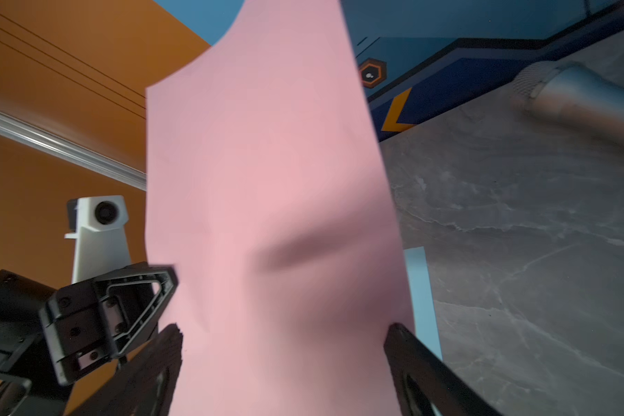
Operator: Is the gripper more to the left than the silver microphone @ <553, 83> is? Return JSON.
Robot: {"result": true}
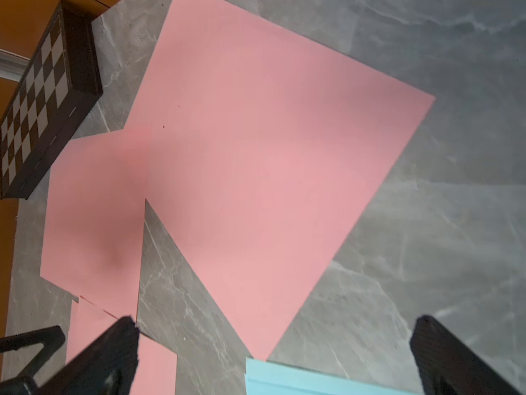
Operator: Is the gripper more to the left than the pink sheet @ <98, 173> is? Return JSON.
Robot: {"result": false}
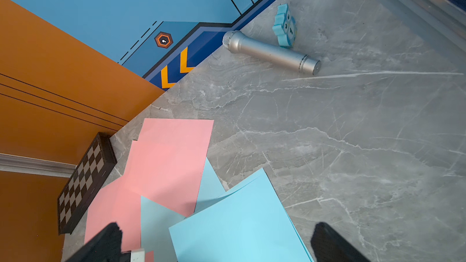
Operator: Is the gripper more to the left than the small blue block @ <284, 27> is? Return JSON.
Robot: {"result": true}
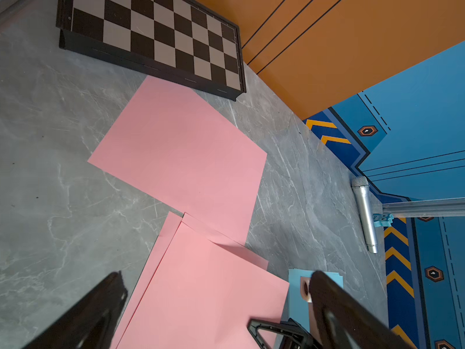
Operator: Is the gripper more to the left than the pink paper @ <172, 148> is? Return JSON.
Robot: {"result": false}
